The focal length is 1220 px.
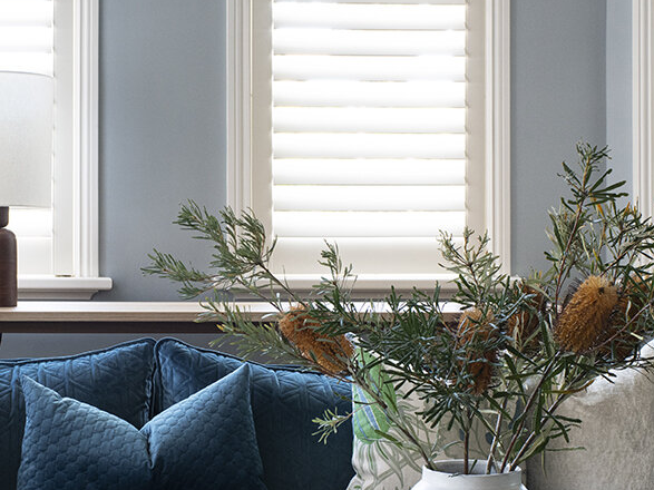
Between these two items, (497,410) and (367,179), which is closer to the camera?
(497,410)

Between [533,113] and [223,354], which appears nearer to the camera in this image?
[223,354]

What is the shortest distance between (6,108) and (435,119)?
4.59 ft

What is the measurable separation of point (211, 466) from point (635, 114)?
2022mm

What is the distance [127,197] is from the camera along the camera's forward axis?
3813 millimetres

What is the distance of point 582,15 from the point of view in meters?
4.03

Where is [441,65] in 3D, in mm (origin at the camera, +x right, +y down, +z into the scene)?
(357, -568, 3993)

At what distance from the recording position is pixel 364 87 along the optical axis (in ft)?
12.9

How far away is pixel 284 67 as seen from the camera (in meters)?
3.91

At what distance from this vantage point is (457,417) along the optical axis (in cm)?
140

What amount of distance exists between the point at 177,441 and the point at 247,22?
1.70m

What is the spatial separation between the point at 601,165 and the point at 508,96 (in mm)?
393

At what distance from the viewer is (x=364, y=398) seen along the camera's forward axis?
7.64 ft

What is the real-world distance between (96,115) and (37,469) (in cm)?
155

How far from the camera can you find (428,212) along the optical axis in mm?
3974

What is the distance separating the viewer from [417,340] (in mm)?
1366

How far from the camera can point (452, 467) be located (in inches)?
60.1

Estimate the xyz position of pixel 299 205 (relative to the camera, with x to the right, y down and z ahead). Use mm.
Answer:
(-91, -124, 3898)

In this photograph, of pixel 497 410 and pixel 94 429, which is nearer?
pixel 497 410

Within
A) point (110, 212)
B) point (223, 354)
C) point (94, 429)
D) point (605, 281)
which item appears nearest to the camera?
point (605, 281)

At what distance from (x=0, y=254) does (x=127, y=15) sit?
93cm

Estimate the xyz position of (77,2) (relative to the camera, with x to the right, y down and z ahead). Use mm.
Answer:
(-779, -757, 3794)

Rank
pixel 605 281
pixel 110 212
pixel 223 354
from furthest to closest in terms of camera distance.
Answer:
pixel 110 212 > pixel 223 354 > pixel 605 281
